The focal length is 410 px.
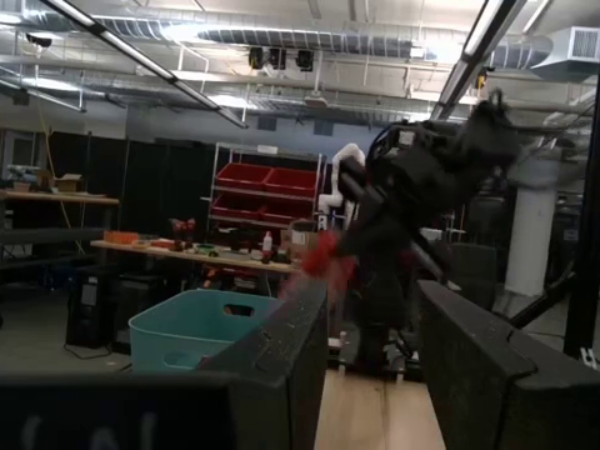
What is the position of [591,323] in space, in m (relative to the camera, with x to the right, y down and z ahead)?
(0.524, 0.177, 0.672)

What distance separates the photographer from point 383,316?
0.746 meters

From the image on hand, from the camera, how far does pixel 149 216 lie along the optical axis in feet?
14.210

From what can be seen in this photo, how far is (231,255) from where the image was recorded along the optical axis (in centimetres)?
306.3

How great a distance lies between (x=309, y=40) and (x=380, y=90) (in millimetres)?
1210

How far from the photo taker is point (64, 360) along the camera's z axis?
8.278ft

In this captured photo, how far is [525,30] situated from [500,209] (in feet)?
7.194

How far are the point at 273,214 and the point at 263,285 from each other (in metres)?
0.663

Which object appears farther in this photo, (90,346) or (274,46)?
(274,46)

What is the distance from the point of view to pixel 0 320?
10.072ft

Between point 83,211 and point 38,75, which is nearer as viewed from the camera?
point 83,211

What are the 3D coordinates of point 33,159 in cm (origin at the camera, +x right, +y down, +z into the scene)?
(-310.6, -76.7, 504.1)

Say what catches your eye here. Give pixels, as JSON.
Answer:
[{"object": "basket", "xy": [194, 331]}]

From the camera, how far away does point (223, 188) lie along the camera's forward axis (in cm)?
360.1

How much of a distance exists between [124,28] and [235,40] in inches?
36.73

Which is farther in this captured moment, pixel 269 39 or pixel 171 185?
pixel 171 185

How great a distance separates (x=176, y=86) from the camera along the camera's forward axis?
15.513 feet

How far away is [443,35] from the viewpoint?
10.248ft
